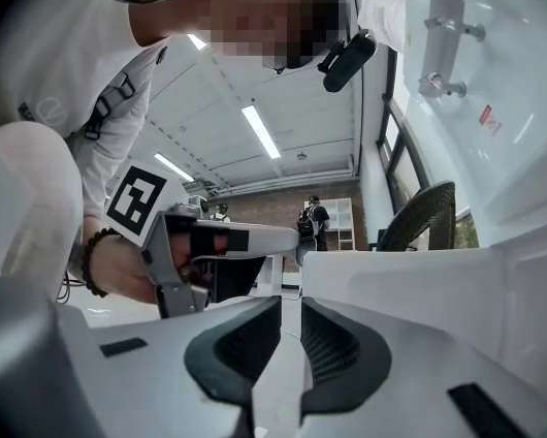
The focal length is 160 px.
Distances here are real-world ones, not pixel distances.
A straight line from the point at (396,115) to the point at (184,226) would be 229 cm long.
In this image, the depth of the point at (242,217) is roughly 433 cm.
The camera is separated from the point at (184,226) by 13 cm.
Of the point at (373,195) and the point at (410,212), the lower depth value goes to the point at (410,212).
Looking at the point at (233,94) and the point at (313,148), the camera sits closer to the point at (233,94).
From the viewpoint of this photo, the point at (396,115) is 131 cm away.
